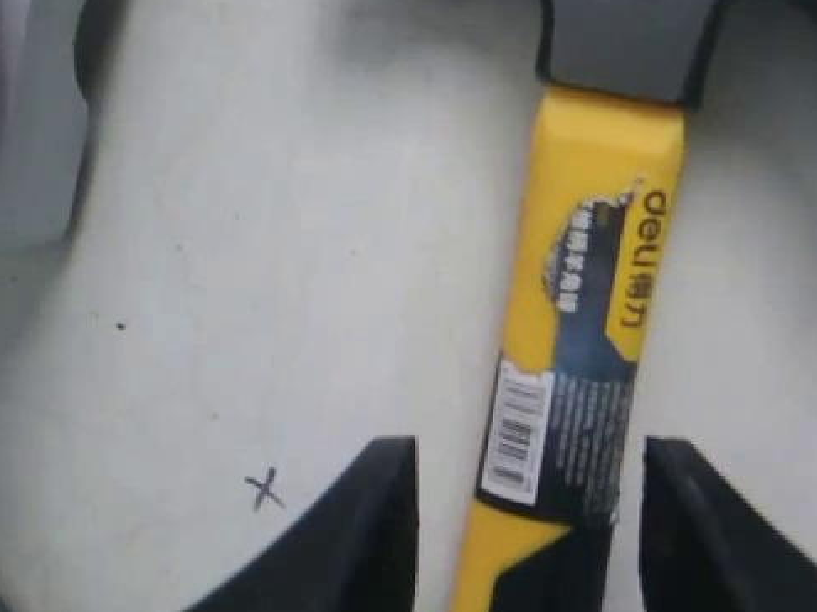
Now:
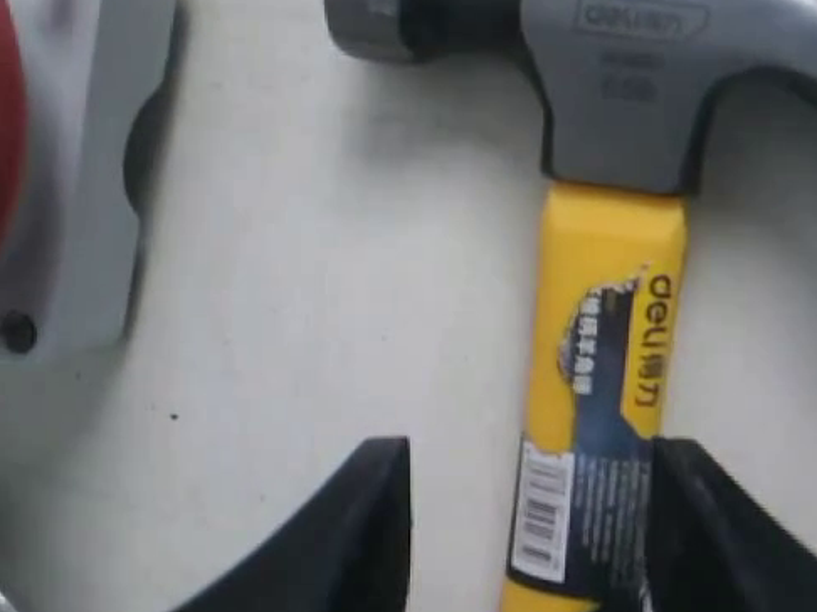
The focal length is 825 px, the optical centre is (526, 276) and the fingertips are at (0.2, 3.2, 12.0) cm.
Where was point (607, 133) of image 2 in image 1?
[611, 34]
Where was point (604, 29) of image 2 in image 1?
out of view
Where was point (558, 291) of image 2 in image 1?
[548, 202]
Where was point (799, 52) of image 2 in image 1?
out of view
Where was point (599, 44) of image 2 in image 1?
out of view
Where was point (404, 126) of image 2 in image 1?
[387, 20]
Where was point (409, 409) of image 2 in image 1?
[377, 324]
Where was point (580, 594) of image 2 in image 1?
[552, 518]
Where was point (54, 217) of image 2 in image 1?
[0, 91]
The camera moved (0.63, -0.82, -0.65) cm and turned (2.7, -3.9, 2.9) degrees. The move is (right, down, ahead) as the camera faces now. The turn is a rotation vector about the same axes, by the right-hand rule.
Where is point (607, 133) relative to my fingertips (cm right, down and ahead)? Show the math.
Match in image 1: (611, 34)
Lens distortion: small
Without the rotation = (611, 34) rotated by (-2.7, 3.9, -2.9) degrees = (655, 68)
Disparity in y = 68 - 133 = -65 px
Pixels from centre = 68 - 276 = -208 px
Depth = (focal length * move down - pixels from centre * move ahead) / disparity = (825 * (-0.82) - (-208) * (-0.65)) / (-65) = (-676.5 - 135.2) / (-65) = -811.7 / (-65) = 12.5 cm
Right of the camera = (x - centre x) * depth / focal length = (607 - 526) * 12.5 / 825 = 1.2 cm
Down from the camera = (y - centre y) * depth / focal length = (133 - 276) * 12.5 / 825 = -2.2 cm
From the fingertips = (right, down, depth) - fingertips = (1.2, -2.2, 12.5) - (0.2, 3.2, 12.0) = (1.0, -5.4, 0.5) cm
Between the fingers? no
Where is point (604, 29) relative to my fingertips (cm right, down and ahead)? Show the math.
Match in image 1: out of view, so can't triangulate
Estimated depth ~ 12.2 cm
Right of the camera = (x - centre x) * depth / focal length = (604 - 526) * 12.2 / 825 = 1.2 cm
Down from the camera = (y - centre y) * depth / focal length = (29 - 276) * 12.2 / 825 = -3.7 cm
From the fingertips = (right, down, depth) - fingertips = (1.2, -3.7, 12.2) - (0.2, 3.2, 12.0) = (1.0, -6.9, 0.2) cm
Between the fingers? no
